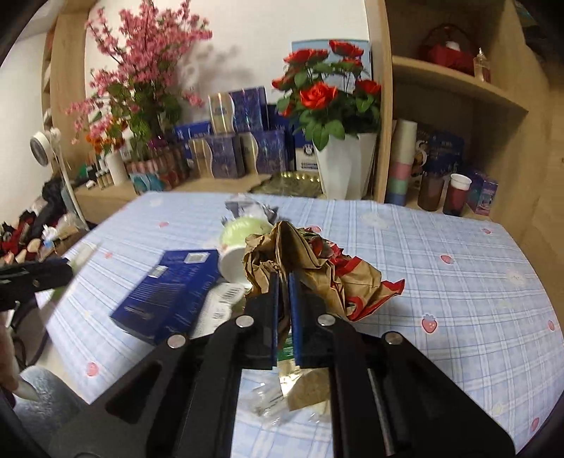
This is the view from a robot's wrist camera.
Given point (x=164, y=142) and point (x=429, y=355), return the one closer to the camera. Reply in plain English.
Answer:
Point (x=429, y=355), I think.
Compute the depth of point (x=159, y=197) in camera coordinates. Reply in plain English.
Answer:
Roughly 633 mm from the viewpoint.
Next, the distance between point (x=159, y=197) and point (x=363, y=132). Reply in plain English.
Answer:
I get 637 mm.
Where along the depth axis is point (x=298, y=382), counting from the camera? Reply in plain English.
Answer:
About 155 mm.
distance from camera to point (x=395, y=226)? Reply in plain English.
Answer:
It's about 413 mm away.
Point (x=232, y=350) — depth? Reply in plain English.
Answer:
62 mm, roughly.
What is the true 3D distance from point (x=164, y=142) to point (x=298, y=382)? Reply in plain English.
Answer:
The distance is about 1087 mm.
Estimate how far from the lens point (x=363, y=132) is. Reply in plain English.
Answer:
About 447 mm.
